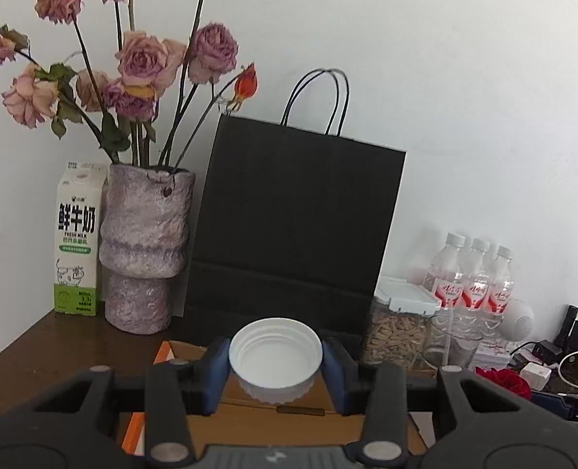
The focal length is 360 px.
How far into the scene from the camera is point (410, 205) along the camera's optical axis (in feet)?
1.960

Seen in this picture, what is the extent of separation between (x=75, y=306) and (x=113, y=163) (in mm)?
231

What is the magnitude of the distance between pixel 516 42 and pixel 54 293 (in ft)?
3.130

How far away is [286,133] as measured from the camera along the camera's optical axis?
467 mm

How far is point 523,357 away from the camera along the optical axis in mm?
619

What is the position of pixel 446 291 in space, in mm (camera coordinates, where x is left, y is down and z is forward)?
(-263, 92, 564)

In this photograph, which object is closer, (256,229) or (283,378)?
(283,378)

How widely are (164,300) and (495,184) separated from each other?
1.996 feet

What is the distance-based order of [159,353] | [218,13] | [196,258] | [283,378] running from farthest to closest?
1. [218,13]
2. [196,258]
3. [159,353]
4. [283,378]

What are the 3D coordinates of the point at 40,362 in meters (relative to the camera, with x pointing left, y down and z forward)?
(0.308, 0.154, 0.354)

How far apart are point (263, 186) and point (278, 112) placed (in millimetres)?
155

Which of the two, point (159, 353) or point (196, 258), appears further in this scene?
point (196, 258)

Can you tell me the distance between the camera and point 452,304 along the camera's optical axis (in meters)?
0.568

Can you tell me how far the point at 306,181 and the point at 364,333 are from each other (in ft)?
0.790

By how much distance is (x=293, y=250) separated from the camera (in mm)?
483

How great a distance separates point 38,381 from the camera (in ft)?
1.051

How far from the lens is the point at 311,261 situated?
1.592 feet

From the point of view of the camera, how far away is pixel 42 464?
0.142 feet

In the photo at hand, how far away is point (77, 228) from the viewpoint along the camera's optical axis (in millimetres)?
470

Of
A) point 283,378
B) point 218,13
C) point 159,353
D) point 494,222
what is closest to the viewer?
point 283,378

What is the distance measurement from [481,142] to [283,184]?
38.8cm

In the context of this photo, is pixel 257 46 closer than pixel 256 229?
No

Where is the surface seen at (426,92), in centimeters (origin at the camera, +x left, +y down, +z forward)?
(-23.6, -24.7, 56.2)
